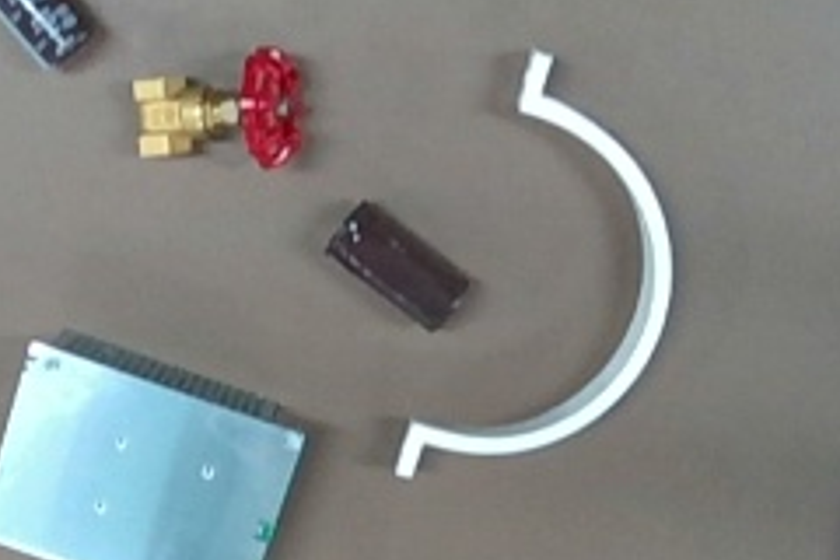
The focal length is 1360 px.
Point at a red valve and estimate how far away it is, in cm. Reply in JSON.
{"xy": [271, 106], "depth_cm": 57.0}
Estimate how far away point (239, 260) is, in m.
0.630
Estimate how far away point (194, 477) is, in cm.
61.4
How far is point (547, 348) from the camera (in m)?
0.625
